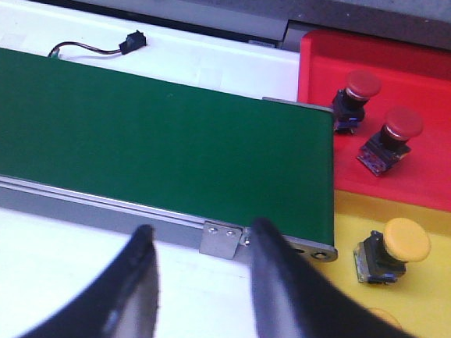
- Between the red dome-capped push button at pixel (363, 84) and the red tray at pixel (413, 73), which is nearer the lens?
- the red dome-capped push button
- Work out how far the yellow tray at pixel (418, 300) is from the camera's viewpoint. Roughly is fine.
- roughly 14 inches
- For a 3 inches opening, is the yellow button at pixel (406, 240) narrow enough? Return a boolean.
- true
